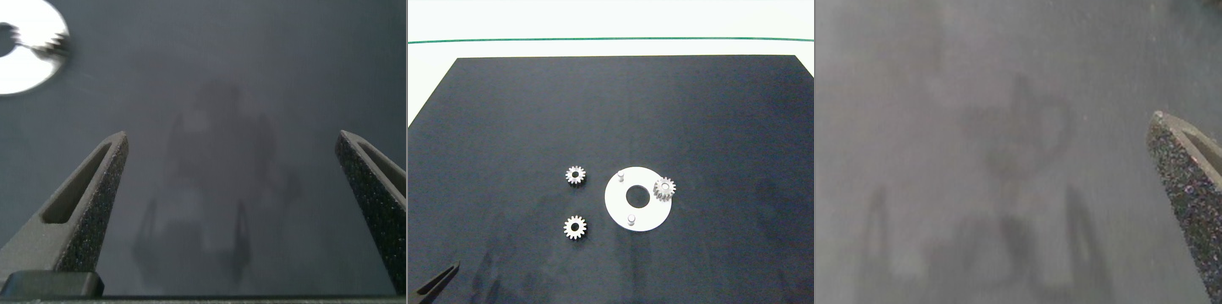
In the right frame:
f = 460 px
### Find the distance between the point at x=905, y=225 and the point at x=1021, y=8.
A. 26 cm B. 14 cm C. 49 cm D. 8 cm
B

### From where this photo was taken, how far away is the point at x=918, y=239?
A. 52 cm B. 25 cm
B

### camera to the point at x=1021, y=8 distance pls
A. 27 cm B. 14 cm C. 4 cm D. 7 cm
A

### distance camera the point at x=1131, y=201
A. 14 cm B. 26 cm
B

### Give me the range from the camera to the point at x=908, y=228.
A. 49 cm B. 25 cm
B

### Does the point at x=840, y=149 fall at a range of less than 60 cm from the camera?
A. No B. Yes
B

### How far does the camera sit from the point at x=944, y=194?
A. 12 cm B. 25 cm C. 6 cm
B

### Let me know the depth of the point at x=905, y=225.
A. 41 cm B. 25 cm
B

